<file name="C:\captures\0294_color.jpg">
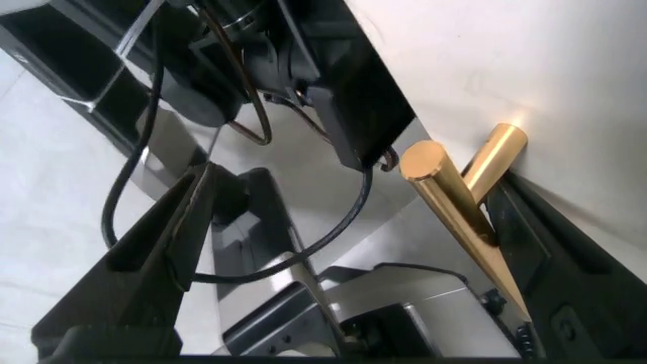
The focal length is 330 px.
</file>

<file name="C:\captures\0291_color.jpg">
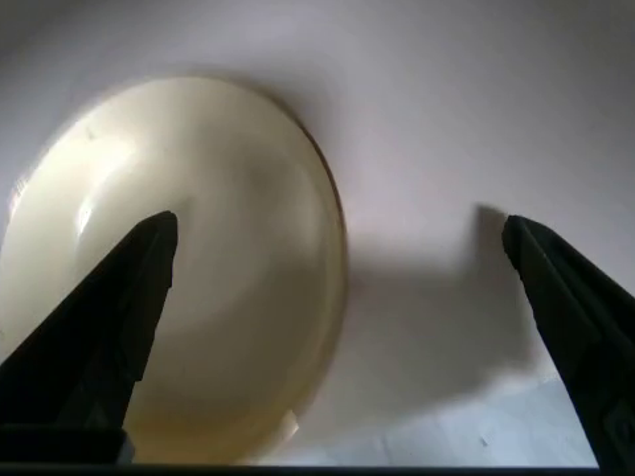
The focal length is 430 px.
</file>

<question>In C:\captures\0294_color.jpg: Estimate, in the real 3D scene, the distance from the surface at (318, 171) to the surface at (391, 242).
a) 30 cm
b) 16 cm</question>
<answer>a</answer>
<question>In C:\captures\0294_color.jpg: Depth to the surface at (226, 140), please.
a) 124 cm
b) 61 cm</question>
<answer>b</answer>
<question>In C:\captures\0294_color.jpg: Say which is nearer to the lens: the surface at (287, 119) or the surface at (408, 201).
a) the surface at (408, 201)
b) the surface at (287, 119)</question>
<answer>b</answer>
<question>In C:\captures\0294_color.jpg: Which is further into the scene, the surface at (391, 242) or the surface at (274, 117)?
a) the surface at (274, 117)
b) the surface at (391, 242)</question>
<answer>b</answer>
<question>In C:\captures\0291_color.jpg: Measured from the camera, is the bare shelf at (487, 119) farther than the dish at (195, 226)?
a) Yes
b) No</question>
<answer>b</answer>
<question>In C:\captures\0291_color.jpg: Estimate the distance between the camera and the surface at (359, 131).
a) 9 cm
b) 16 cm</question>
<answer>b</answer>
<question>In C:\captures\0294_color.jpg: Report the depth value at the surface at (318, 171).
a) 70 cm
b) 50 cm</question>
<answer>a</answer>
